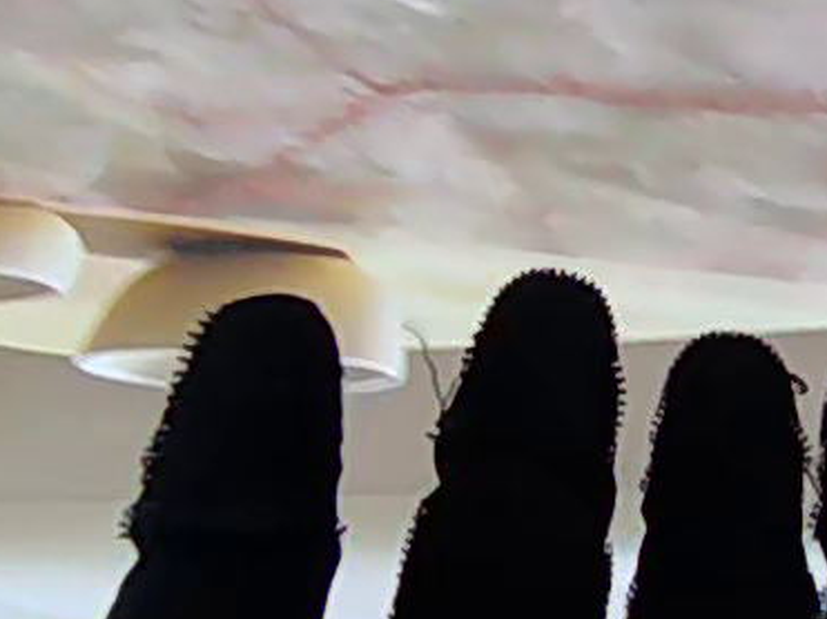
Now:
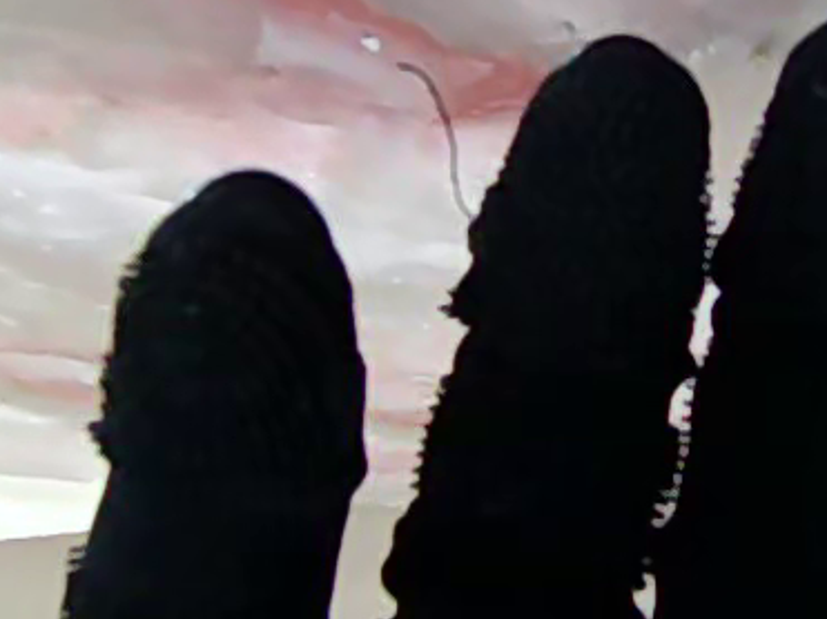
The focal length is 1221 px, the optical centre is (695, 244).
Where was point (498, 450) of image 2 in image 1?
moved
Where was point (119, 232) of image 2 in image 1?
out of view
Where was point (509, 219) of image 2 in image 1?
moved
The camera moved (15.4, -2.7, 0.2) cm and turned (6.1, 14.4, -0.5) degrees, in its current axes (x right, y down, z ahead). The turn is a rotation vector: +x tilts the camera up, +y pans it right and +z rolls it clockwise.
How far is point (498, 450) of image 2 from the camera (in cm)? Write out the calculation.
Same point in image 1: it moved, so can't triangulate
Depth: about 9.8 cm
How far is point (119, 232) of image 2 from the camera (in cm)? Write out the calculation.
Same point in image 1: out of view, so can't triangulate
Depth: about 24.3 cm
